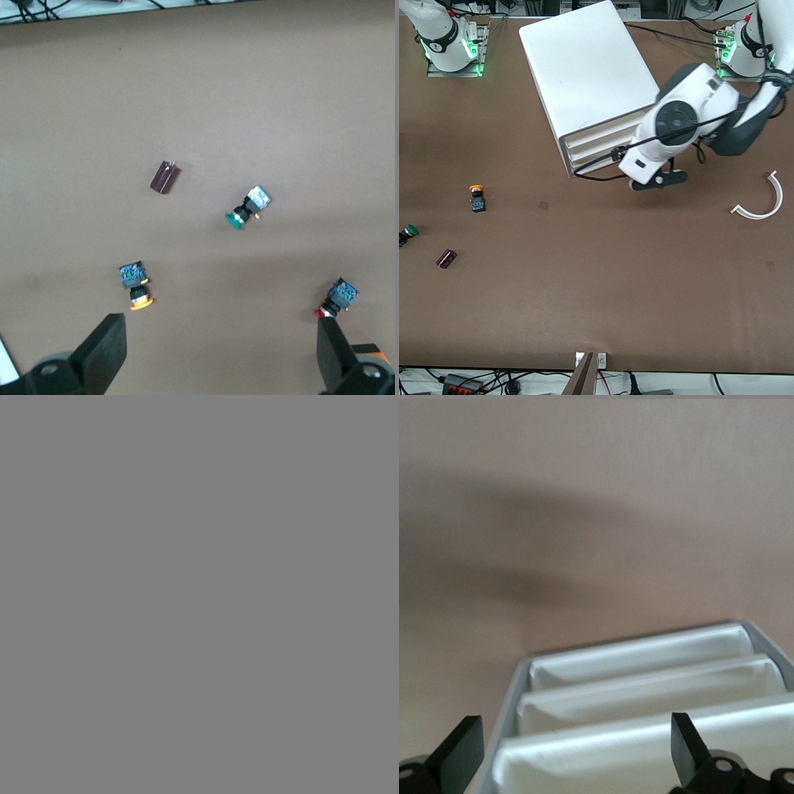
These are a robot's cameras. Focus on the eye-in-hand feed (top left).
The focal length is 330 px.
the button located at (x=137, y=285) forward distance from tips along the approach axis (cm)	38.4
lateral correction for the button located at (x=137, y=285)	left
